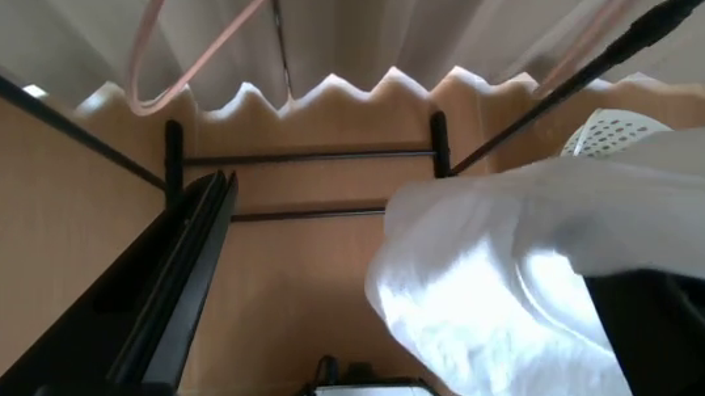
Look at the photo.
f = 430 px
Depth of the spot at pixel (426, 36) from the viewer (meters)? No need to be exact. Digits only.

1.04

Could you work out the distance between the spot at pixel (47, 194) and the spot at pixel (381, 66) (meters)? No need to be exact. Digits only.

0.97

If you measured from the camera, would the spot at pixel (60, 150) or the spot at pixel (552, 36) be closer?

spot at pixel (552, 36)

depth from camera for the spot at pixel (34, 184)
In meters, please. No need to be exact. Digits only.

1.18

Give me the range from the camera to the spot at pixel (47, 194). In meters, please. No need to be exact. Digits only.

1.18

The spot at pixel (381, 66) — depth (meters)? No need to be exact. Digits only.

1.13

